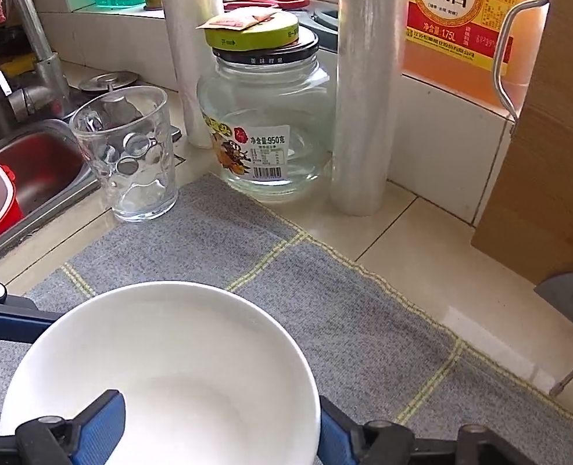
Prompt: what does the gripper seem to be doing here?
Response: it seems to be picking up or putting down a white bowl on the kitchen counter.

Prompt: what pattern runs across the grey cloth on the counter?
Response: yellowish stitched lines

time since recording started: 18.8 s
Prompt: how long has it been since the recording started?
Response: it's been 18.8 seconds since the recording started.

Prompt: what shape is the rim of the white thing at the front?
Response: round

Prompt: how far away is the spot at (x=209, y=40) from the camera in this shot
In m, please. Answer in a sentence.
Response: The depth is 0.306m.

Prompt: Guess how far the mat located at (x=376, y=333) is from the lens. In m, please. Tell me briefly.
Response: Estimated at 0.279m.

